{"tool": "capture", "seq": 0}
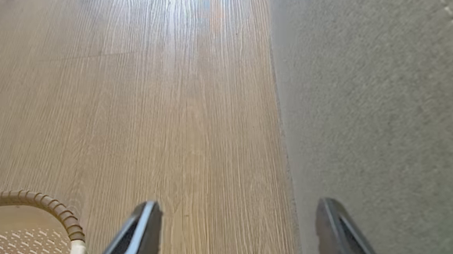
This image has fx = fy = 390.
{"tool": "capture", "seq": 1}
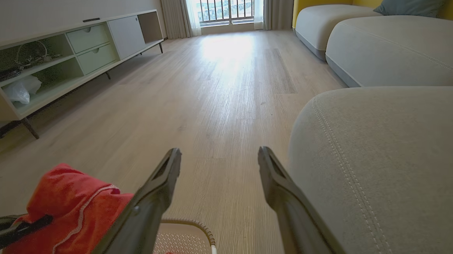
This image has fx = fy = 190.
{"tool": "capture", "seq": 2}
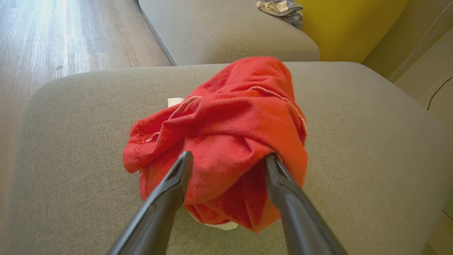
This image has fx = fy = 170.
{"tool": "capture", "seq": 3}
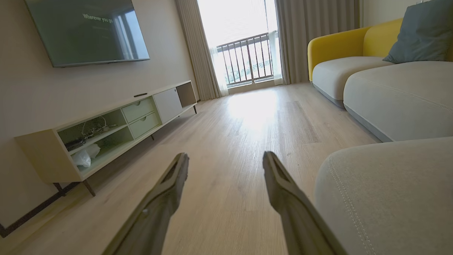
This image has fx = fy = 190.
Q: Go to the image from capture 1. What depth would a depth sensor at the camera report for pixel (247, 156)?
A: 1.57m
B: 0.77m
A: B: 0.77m
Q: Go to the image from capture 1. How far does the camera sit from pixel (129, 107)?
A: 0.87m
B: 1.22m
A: B: 1.22m
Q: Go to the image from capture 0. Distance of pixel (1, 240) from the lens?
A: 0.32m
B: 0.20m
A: A: 0.32m
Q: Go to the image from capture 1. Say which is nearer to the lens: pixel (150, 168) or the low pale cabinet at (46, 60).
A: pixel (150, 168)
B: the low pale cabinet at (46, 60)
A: A: pixel (150, 168)
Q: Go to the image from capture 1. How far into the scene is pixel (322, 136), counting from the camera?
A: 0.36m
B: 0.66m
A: A: 0.36m
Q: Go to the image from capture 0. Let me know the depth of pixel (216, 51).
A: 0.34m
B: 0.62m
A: B: 0.62m
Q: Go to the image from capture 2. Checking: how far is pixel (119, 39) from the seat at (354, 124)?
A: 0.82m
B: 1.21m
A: B: 1.21m
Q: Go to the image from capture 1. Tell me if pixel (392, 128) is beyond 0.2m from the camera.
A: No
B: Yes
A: B: Yes
